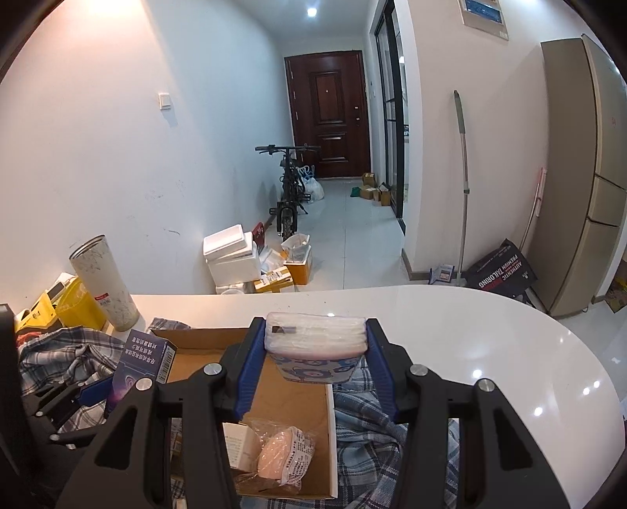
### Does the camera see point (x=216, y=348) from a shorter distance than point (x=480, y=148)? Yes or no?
yes

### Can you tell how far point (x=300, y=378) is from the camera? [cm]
About 12.8 cm.

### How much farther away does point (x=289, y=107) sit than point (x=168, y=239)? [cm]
Approximately 216.4 cm.

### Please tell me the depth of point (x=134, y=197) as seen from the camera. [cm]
Its depth is about 77.2 cm.

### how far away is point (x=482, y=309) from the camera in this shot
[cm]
30.3 cm from the camera.

